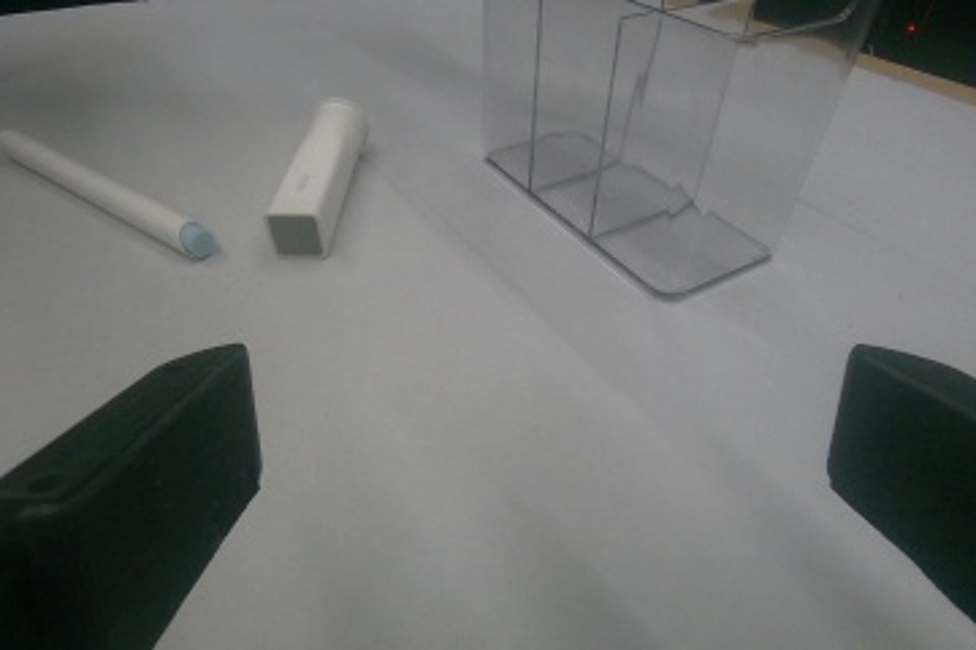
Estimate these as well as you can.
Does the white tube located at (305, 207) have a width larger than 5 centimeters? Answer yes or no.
no

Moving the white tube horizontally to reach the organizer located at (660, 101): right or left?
right

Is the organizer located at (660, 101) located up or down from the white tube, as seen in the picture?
up

